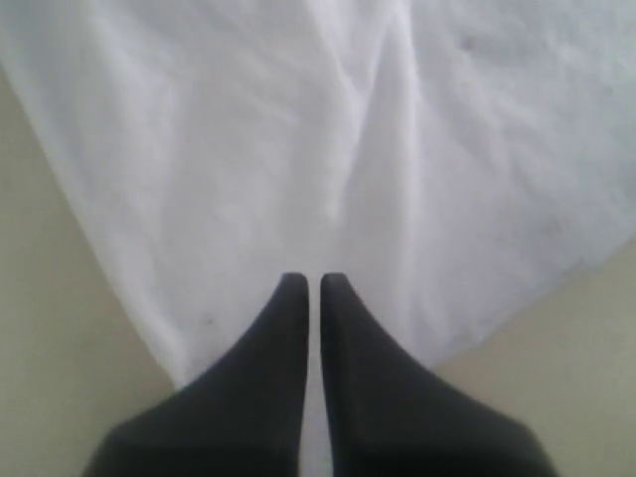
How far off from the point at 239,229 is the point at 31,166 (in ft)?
0.220

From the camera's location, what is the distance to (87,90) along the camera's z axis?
152mm

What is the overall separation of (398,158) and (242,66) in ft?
0.206

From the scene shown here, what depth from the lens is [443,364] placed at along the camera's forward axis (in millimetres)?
193

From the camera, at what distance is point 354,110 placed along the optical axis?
0.563 ft

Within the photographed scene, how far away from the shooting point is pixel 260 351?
8.9 centimetres

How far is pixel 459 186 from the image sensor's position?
0.184 metres

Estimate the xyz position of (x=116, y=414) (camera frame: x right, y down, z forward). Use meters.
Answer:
(-0.068, 0.067, 0.167)

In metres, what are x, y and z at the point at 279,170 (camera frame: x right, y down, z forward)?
(-0.013, -0.016, 0.170)

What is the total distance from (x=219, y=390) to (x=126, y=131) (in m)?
0.108

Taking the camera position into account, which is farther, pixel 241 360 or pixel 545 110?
pixel 545 110

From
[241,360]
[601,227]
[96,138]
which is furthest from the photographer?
[601,227]

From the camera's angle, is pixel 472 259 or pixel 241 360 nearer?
pixel 241 360

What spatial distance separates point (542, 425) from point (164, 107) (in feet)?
0.638

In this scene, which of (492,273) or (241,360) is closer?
(241,360)

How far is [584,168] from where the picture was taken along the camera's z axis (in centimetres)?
19.3

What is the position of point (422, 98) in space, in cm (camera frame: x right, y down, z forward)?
(3.9, -4.2, 17.7)

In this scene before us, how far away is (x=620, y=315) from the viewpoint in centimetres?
20.5

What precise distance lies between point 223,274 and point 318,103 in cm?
6.8

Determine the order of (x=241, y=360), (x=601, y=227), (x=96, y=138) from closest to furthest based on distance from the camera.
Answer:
(x=241, y=360)
(x=96, y=138)
(x=601, y=227)

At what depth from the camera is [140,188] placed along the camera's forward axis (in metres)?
0.161

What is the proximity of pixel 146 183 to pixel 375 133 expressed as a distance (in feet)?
0.262

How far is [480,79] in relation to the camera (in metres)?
0.180
